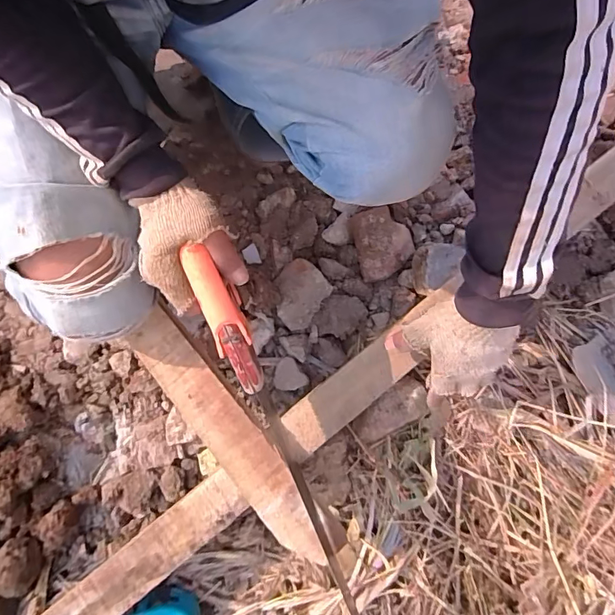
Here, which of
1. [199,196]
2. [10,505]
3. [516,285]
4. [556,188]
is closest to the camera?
[556,188]

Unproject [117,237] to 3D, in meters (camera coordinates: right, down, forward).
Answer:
(-0.182, -0.073, 0.425)

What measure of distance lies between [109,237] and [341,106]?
0.862 ft

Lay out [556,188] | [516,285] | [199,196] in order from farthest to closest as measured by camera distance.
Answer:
[199,196] > [516,285] > [556,188]

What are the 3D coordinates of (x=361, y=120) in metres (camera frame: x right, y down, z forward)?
(0.036, -0.125, 0.272)

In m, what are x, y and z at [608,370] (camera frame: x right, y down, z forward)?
(0.411, 0.077, 0.606)

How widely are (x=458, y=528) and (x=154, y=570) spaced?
36.4 centimetres

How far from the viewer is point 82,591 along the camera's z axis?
0.56 meters

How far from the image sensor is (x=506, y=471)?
600mm

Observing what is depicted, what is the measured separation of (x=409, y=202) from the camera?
0.63m

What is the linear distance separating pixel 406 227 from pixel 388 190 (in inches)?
12.73

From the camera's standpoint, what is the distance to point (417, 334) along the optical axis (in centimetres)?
45.0

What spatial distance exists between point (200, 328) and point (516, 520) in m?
0.47

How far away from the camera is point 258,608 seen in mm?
636

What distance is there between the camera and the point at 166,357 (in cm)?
53.3

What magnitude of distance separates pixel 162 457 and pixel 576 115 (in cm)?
60.1

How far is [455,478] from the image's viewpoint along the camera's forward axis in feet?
2.00

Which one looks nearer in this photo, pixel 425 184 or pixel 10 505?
pixel 425 184

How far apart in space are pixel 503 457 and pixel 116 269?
0.52m

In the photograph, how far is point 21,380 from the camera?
2.104 ft

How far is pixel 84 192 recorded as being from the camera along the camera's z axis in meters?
0.40

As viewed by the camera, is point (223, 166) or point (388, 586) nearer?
point (388, 586)

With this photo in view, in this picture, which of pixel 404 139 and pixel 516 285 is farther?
pixel 516 285
